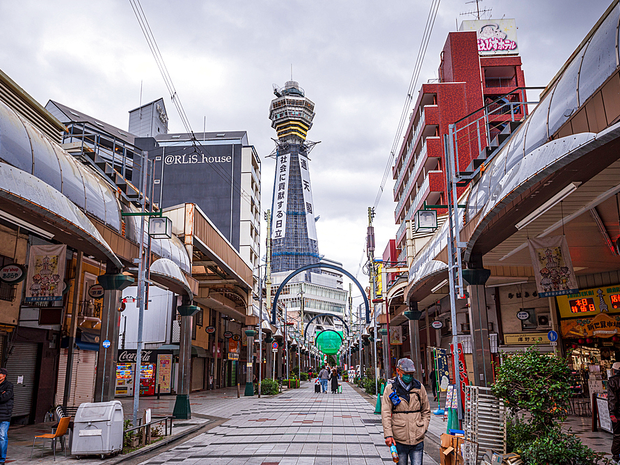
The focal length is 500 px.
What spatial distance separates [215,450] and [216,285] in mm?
19681

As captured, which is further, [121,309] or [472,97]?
[472,97]

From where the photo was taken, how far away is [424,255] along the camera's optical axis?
20181 mm

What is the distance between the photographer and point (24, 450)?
1159 cm

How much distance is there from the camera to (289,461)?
10.2 m

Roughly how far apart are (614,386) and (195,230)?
52.3 feet

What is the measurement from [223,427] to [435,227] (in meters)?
9.44

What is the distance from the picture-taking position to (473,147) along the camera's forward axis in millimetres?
42104

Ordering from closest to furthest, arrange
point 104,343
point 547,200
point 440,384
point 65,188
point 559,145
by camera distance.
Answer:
point 559,145, point 547,200, point 65,188, point 104,343, point 440,384

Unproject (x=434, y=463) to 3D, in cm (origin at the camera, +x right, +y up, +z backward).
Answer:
(247, -458, -996)

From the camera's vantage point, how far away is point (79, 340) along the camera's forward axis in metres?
19.8

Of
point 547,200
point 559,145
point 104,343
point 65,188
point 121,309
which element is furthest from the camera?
point 121,309

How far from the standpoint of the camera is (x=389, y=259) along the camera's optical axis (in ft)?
208

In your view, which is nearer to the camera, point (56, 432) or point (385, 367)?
point (56, 432)

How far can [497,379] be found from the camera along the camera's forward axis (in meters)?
8.11

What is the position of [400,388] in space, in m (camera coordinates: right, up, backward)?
(1.18, -2.03, -6.55)

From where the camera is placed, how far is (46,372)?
1792 centimetres

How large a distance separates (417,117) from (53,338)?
127ft

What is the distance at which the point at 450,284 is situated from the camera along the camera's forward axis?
42.8 ft

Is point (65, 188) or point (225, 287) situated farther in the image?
point (225, 287)

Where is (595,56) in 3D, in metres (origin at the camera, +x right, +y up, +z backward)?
(3.83, 2.36, -6.76)

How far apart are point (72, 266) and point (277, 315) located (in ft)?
156

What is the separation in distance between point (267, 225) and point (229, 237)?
14.2 m
